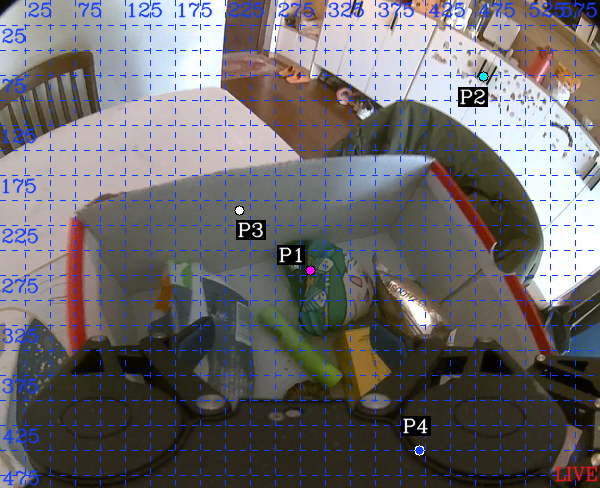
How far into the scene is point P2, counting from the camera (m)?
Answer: 1.046 m.
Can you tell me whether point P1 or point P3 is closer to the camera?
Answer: Point P3.
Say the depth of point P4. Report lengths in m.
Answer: 0.041 m.
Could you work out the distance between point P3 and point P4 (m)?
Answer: 0.175 m.
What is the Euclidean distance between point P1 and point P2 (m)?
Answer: 1.666 m.
